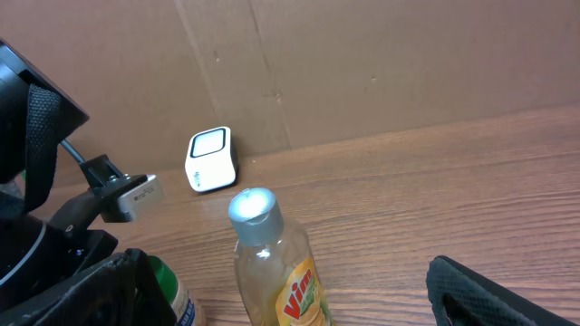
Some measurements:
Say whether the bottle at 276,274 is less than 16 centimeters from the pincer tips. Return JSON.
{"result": true}
